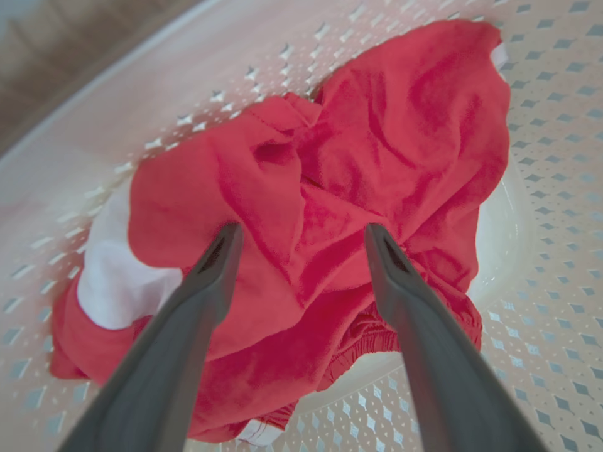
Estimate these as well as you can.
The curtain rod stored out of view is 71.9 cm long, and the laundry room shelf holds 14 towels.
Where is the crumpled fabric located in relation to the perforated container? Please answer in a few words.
Inside the container

Using depth, how far is the basket at column 582, row 188 from the spot at column 370, row 338? Reply in plain English.
Just about 5.6 in.

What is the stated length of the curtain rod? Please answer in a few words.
71.9 cm

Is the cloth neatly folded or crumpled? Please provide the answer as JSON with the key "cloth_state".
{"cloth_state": "crumpled"}

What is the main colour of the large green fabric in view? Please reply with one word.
Red

